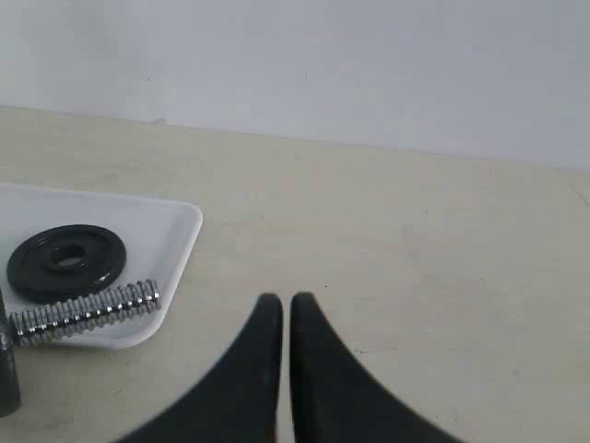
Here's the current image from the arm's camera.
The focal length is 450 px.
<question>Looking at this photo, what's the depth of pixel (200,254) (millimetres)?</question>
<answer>433</answer>
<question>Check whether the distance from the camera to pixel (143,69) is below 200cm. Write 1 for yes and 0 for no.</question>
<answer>1</answer>
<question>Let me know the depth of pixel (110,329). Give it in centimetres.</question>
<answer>34.4</answer>
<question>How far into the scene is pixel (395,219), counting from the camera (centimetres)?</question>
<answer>52.2</answer>
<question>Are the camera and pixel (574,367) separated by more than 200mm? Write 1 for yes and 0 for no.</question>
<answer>1</answer>
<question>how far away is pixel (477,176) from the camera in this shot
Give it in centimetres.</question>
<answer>63.7</answer>
